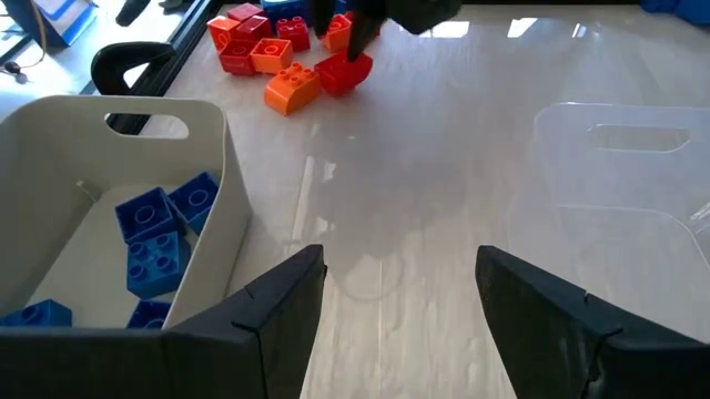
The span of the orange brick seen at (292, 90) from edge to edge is 4.9 cm.
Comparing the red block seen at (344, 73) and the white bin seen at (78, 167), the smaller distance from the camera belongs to the white bin.
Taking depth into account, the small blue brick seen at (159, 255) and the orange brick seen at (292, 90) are 17.8 cm apart.
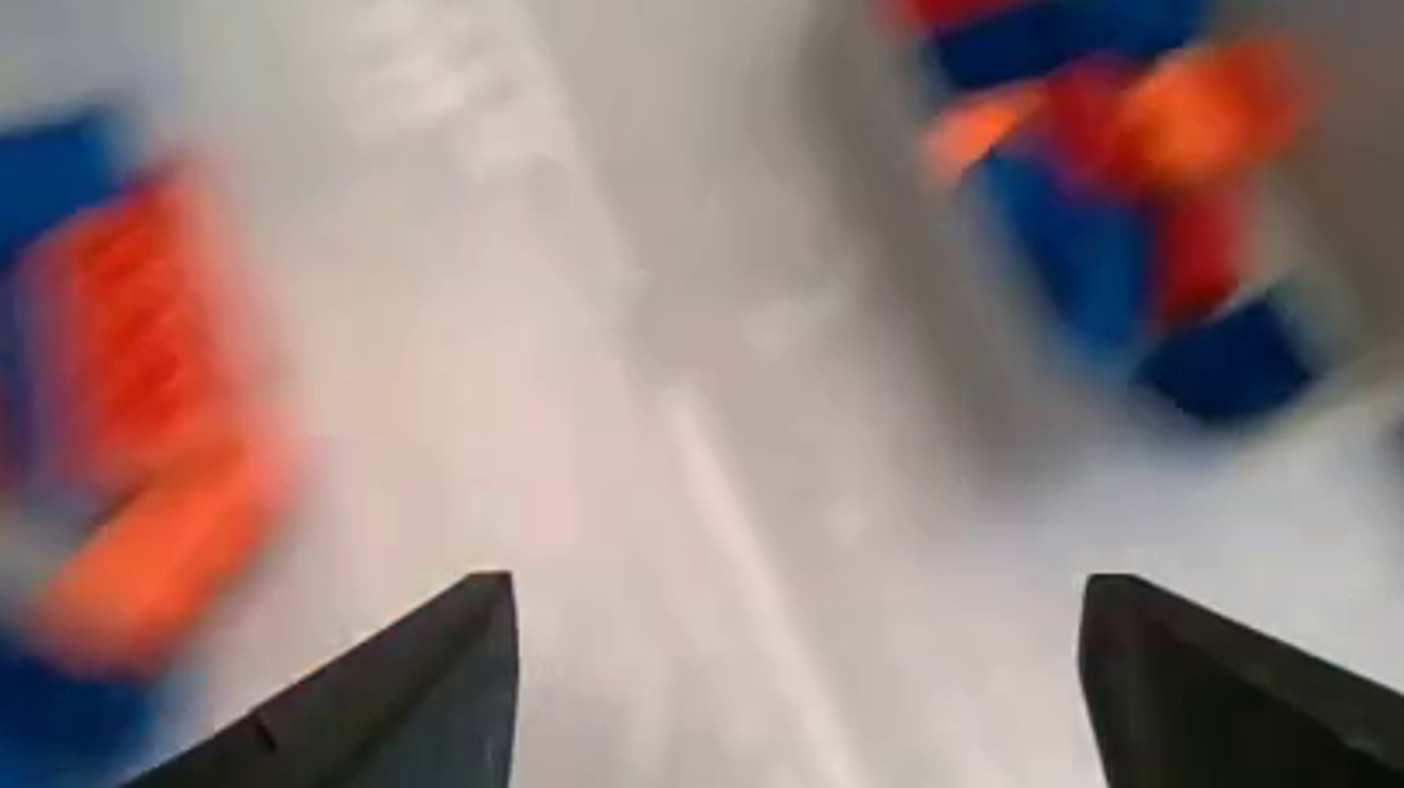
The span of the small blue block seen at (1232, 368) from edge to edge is 2.8 cm.
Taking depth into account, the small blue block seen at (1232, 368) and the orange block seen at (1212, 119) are 7.9 cm apart.
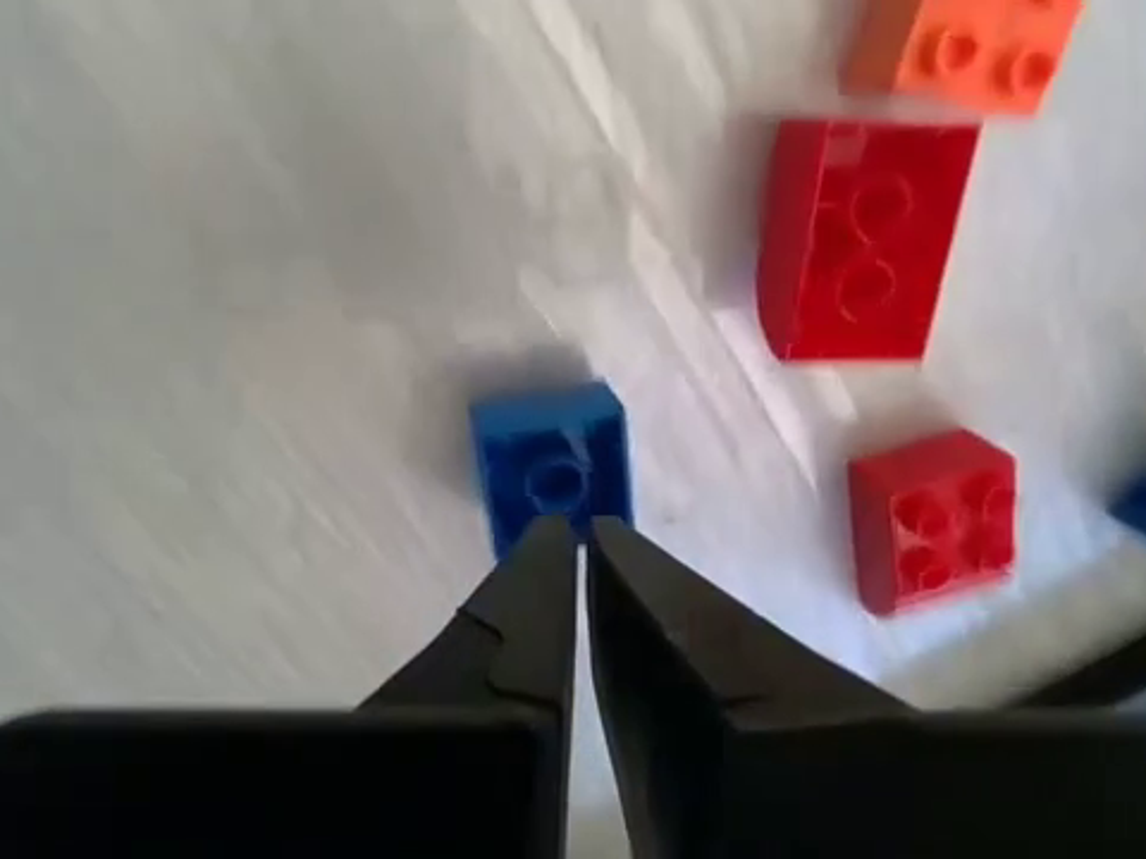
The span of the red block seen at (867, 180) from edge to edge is 3.6 cm.
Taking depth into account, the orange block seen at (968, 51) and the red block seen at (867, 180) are 2.9 cm apart.
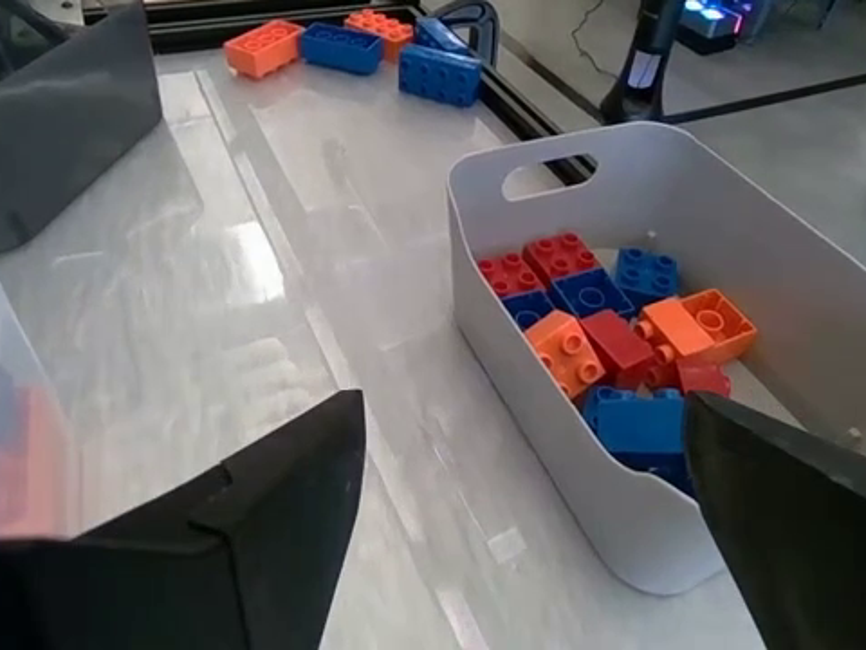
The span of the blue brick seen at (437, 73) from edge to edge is 3.6 cm.
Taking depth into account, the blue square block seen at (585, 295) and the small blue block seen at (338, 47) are 32.7 cm apart.
